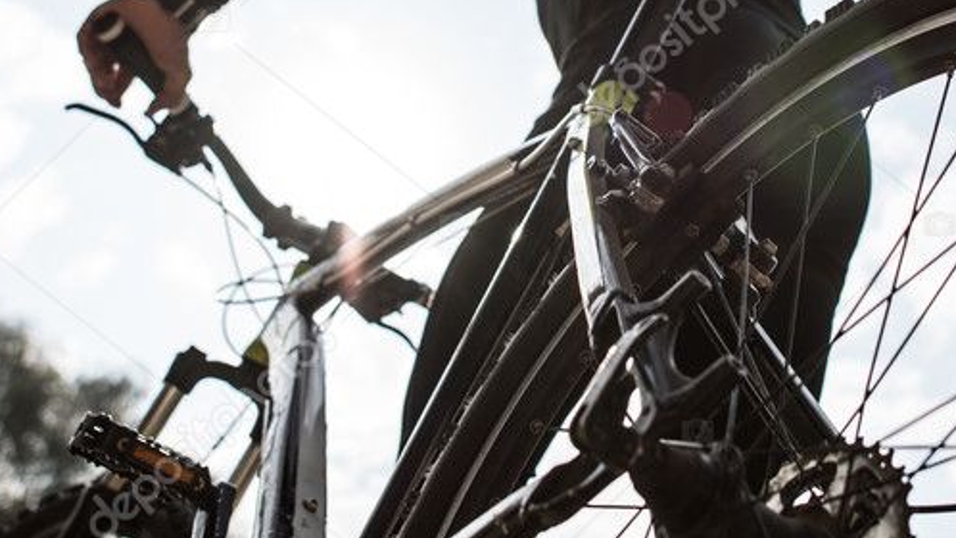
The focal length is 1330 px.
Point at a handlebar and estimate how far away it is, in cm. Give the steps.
Pixel: (271, 216)
Endpoints: (91, 29), (396, 310)
Size in pixels = sqrt((396 - 91)**2 + (310 - 29)**2) = 415 px
Actual size ~ 47.3 cm
Distance = focal length * actual size / size in pixels = 1330 * 47.3 / 415 = 151.6 cm
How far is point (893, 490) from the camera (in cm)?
69.5
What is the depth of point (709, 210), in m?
0.933
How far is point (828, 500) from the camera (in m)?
0.717
